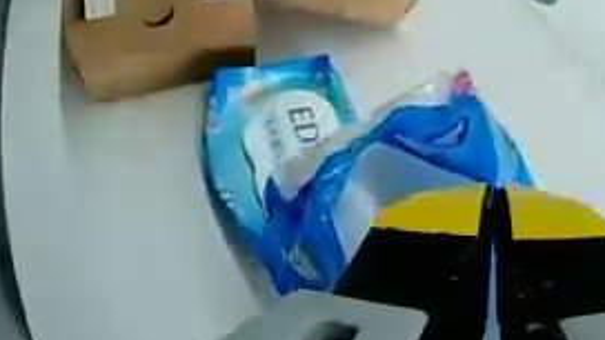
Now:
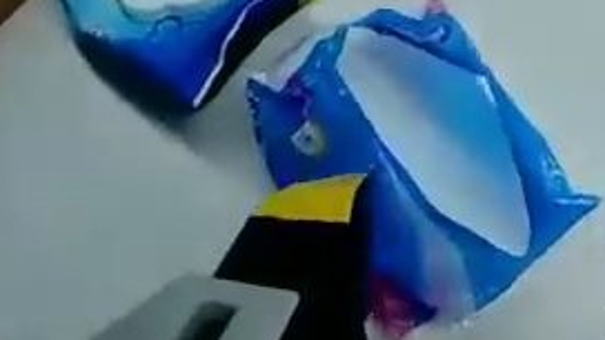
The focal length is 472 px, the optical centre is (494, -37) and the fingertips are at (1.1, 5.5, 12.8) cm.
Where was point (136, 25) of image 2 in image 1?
[261, 212]
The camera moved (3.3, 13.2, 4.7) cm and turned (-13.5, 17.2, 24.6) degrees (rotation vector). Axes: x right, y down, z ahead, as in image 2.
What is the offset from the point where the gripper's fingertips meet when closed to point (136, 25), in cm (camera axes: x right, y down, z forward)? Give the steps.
Match in image 1: (261, 212)
Lens distortion: too large to triangulate
Depth ≈ 18.1 cm
Right of the camera ≈ -17.6 cm
Down from the camera ≈ 3.0 cm
From the fingertips = (right, down, depth) − fingertips = (-17.6, 3.0, 18.1) − (1.1, 5.5, 12.8) = (-18.7, -2.5, 5.3) cm
Would closing now pinch that exact spot? no
